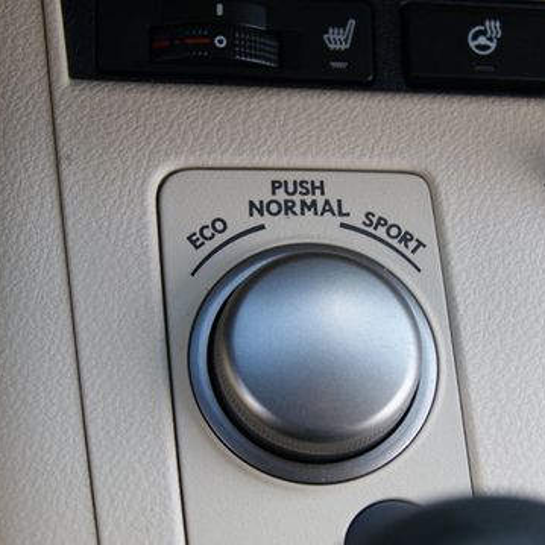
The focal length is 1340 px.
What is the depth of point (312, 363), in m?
0.23
